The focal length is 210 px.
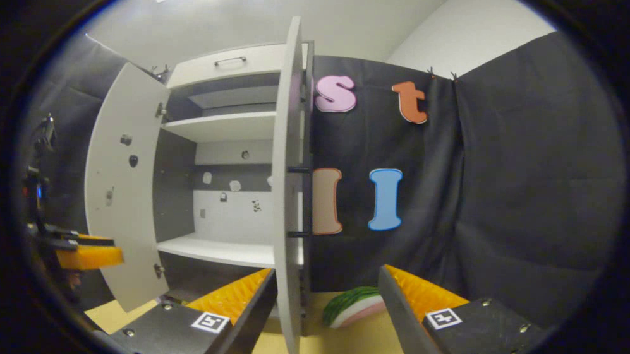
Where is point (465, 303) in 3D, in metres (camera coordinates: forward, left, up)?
(0.061, -0.076, -0.072)

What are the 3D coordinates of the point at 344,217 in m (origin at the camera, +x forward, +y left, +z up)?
(0.888, -0.131, -0.207)

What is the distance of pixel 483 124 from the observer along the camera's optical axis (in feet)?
2.378

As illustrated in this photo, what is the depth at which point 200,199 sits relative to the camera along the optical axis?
2.565 feet

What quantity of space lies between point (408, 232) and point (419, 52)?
71.21 inches

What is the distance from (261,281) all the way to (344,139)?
2.731ft

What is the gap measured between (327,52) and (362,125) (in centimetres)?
189.1

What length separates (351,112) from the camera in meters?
0.897

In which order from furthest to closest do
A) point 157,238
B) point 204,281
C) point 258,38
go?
point 258,38 → point 204,281 → point 157,238

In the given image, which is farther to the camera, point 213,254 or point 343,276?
point 343,276

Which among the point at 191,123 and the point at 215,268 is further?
the point at 215,268

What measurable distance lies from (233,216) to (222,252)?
24.0cm

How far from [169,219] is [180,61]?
68.5cm

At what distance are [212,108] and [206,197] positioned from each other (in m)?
0.445

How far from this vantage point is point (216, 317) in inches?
2.61

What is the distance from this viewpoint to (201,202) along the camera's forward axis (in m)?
0.782

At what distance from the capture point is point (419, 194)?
89.3cm

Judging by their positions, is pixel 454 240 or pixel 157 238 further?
pixel 454 240

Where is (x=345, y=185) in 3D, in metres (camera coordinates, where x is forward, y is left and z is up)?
(0.885, -0.137, -0.041)

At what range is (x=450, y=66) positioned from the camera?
997 millimetres

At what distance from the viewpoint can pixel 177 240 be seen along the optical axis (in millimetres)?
609

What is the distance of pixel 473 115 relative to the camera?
785 millimetres

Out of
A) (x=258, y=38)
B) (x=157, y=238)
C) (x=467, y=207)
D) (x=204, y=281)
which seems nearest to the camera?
(x=157, y=238)
